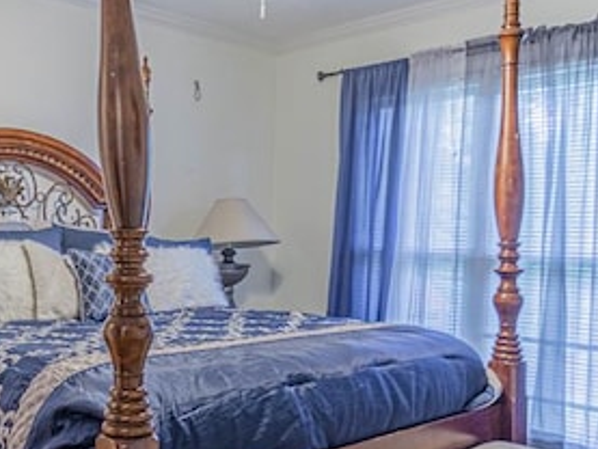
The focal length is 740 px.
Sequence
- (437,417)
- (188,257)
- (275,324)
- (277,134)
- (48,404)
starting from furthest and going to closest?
(277,134)
(188,257)
(275,324)
(437,417)
(48,404)

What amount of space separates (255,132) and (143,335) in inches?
145

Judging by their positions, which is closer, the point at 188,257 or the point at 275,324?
the point at 275,324

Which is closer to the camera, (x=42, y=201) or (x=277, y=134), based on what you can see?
(x=42, y=201)

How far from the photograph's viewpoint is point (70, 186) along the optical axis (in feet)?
12.6

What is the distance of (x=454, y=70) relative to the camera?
4218 mm

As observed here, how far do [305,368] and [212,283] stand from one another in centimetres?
162

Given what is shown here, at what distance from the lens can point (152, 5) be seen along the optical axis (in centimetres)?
426

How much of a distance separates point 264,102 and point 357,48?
0.75 metres

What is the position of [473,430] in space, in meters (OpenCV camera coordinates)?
(0.58, 0.71, 2.59)

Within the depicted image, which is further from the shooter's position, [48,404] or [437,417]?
[437,417]

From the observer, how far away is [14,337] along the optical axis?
2268mm

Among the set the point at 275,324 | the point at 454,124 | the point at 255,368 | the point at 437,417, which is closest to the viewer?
the point at 255,368

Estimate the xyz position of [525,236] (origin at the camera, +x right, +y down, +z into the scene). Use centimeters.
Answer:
(110, 7, 390)

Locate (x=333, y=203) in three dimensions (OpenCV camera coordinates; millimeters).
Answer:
(201, -123, 4845)

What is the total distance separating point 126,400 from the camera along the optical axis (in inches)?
58.7

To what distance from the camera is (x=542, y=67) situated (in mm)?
3915

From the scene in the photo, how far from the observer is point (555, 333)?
3.77m

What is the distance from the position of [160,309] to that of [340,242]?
162 cm

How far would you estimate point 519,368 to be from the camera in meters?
2.88

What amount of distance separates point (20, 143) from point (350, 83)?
6.68ft

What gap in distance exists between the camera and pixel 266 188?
5.18m

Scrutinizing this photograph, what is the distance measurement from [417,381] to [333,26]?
2.96m
